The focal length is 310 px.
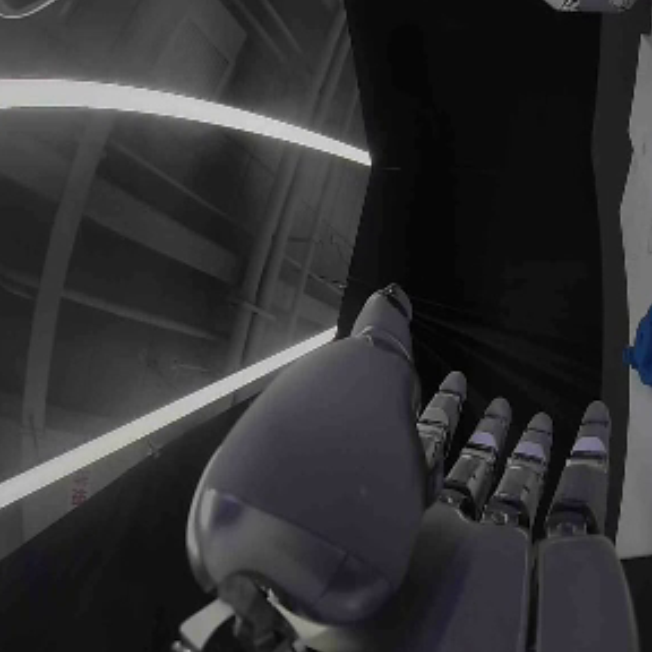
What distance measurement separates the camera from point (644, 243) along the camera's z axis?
20.4cm

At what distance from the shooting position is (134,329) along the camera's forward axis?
209.6cm

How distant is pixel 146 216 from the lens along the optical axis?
1882 mm

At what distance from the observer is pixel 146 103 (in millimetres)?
1219

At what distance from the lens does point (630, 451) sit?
0.587ft

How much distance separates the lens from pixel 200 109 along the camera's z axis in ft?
4.61

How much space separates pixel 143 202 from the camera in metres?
1.87

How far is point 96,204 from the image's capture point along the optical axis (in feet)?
5.33

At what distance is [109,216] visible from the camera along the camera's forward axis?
170.4 cm
